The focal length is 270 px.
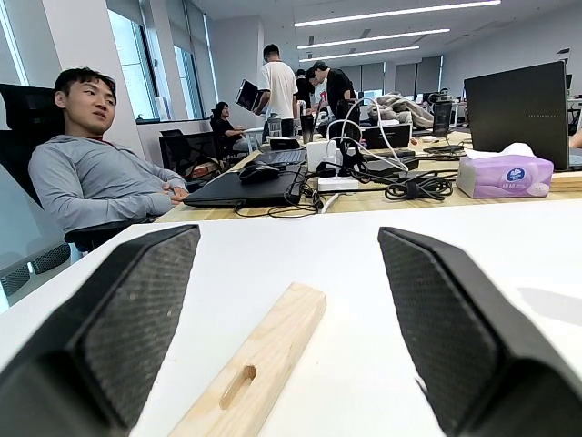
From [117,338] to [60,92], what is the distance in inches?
47.90

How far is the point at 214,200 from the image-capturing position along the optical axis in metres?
0.623

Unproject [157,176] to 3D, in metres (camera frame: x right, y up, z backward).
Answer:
(-0.496, 0.185, -1.037)

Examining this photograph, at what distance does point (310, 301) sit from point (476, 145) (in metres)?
0.977

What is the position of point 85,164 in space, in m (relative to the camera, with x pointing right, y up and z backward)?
(-0.666, 0.198, -0.898)

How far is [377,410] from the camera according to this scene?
0.165 meters

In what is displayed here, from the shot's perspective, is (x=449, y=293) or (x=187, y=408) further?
(x=187, y=408)

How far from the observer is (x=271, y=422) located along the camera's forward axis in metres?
0.165

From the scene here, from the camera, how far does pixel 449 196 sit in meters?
0.552

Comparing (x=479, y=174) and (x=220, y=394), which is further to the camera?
(x=479, y=174)

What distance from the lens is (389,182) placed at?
61.5cm

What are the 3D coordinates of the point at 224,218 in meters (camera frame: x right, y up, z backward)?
(-0.131, 0.015, -0.548)

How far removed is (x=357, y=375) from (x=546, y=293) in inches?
7.84

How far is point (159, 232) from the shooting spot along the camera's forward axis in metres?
0.083

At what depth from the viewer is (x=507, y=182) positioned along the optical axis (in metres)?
0.496

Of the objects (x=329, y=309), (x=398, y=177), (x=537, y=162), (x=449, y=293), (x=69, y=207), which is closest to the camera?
(x=449, y=293)

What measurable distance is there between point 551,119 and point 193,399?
881 mm

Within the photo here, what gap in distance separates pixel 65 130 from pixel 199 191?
0.602 metres

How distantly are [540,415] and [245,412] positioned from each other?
153 millimetres

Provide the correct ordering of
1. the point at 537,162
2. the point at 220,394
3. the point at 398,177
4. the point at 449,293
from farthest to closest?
the point at 398,177 > the point at 537,162 > the point at 220,394 > the point at 449,293

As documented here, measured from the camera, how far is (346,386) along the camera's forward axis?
0.595ft

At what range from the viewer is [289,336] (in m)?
0.207

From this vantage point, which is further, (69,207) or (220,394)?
(69,207)
